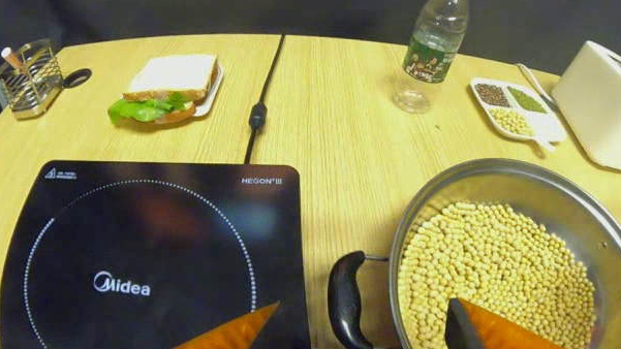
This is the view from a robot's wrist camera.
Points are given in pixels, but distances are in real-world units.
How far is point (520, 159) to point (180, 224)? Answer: 0.412 metres
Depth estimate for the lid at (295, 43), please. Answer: can't see any lid
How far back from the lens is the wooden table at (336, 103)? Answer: 0.422 metres
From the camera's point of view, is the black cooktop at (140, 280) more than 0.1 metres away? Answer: yes
